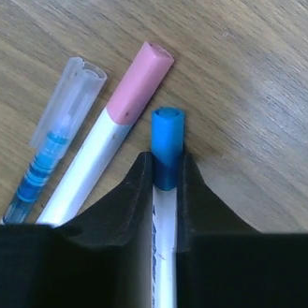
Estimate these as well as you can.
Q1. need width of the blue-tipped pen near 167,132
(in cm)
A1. 1.2 centimeters.

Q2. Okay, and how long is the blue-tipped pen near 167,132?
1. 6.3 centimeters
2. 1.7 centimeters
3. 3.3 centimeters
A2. 3

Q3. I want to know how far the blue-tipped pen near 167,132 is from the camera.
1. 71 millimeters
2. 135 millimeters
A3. 2

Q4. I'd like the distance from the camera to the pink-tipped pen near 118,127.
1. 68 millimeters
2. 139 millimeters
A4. 2

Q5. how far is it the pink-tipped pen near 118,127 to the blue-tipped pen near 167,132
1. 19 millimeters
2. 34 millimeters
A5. 1

